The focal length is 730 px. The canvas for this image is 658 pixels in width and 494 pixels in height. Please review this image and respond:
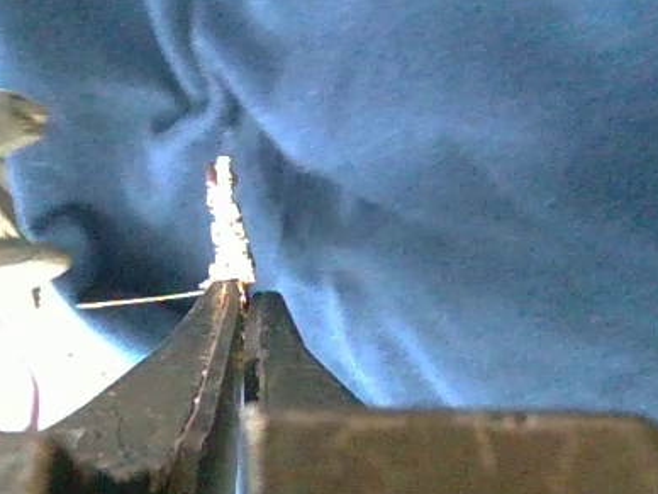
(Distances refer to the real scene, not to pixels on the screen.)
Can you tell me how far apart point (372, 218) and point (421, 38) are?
41mm

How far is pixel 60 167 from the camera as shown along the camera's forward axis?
17.2cm

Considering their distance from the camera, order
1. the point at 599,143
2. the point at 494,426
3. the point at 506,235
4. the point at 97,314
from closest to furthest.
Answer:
1. the point at 494,426
2. the point at 599,143
3. the point at 506,235
4. the point at 97,314

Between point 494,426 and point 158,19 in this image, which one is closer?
point 494,426

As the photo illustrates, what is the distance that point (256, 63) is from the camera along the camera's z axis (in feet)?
0.43

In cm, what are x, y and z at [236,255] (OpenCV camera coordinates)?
(-1.9, 0.2, 14.6)

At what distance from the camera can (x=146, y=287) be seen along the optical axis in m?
0.19

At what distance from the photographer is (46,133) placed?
0.17 m

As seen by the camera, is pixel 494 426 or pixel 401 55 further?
pixel 401 55

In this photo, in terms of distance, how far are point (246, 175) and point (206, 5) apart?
3.8cm

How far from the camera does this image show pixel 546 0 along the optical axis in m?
0.08

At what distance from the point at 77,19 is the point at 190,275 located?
6.8 cm

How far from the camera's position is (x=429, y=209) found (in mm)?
120

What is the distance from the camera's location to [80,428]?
0.08 meters

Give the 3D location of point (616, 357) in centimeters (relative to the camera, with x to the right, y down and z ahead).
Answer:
(4.2, 1.6, 11.1)

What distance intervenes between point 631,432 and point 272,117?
101mm

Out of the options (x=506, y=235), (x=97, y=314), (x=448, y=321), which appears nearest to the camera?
(x=506, y=235)

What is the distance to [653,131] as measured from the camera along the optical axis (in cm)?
8.3

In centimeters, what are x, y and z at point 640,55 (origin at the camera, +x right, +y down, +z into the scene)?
(3.2, -2.0, 7.6)

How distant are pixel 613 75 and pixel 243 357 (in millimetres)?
60

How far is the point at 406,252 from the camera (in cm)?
13.3

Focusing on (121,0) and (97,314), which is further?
(97,314)

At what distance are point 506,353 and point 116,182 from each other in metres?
0.10
